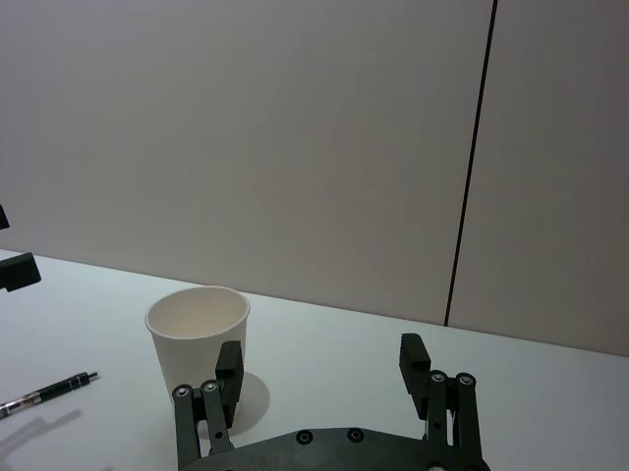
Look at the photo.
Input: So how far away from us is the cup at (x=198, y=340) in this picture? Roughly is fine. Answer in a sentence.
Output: The cup at (x=198, y=340) lies at roughly 31 cm from the camera.
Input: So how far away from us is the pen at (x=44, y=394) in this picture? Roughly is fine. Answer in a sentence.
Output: The pen at (x=44, y=394) lies at roughly 39 cm from the camera.
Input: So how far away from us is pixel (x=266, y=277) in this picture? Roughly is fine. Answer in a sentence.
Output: Pixel (x=266, y=277) lies at roughly 60 cm from the camera.
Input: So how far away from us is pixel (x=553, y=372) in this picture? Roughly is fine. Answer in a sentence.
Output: Pixel (x=553, y=372) lies at roughly 46 cm from the camera.
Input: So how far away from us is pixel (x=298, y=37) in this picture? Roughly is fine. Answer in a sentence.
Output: Pixel (x=298, y=37) lies at roughly 47 cm from the camera.
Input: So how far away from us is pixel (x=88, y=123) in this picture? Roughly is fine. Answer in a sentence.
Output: Pixel (x=88, y=123) lies at roughly 59 cm from the camera.
